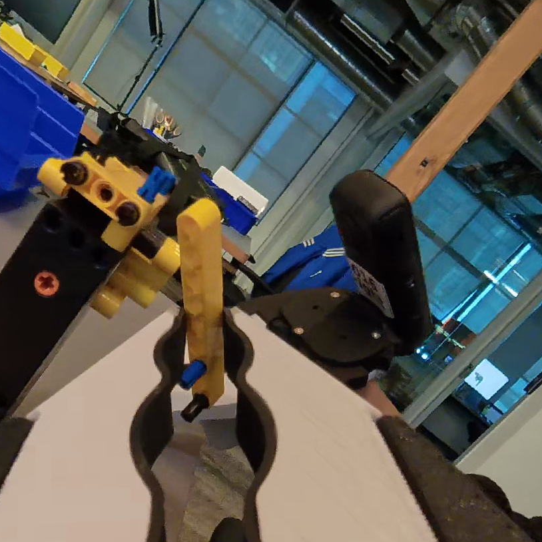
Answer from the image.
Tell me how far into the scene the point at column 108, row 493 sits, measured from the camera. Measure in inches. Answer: roughly 2.9 in
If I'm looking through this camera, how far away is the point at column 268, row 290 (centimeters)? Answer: roughly 234.3 cm
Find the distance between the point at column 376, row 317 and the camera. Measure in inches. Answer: roughly 12.9 in
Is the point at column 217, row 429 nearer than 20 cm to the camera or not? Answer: nope
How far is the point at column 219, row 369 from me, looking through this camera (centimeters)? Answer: roughly 15.7 cm
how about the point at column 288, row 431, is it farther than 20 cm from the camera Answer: nope
